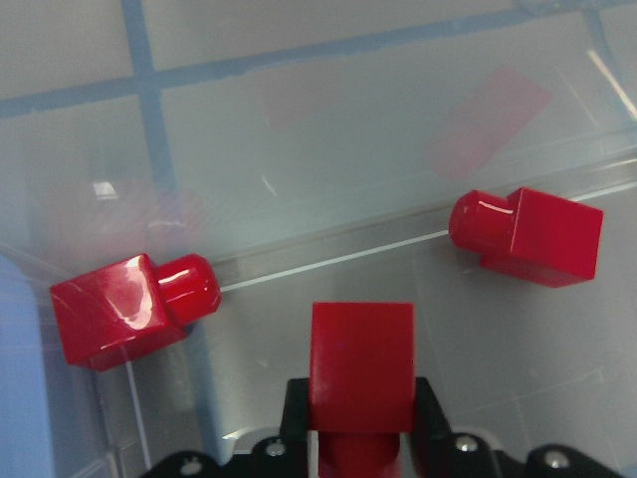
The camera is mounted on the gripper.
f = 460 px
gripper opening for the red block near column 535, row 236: 3.9 cm.
